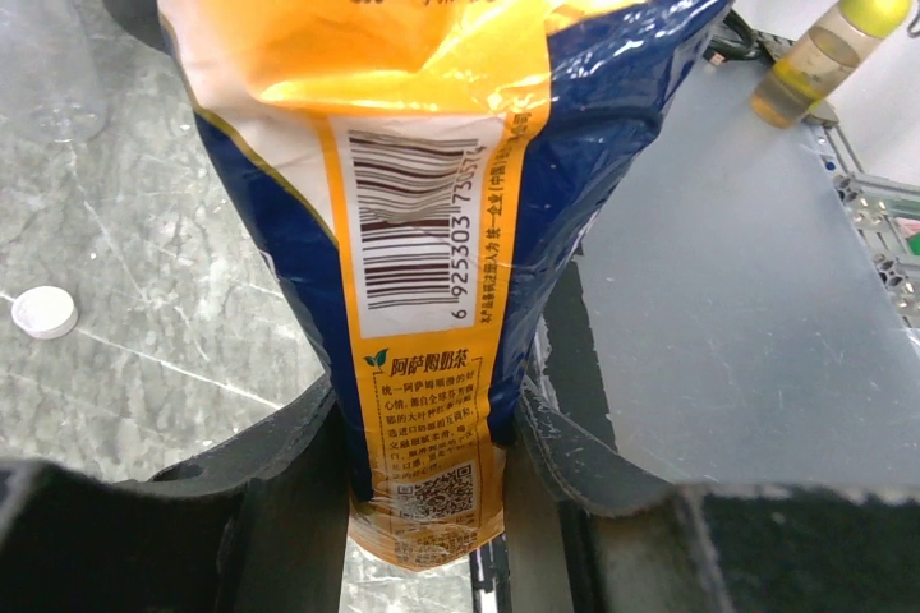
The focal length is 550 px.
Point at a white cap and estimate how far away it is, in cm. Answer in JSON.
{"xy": [45, 312], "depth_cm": 33.4}
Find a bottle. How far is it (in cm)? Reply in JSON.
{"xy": [786, 79], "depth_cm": 67.4}
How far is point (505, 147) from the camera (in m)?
0.06
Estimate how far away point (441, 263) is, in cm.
7.4
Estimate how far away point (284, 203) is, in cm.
6.6
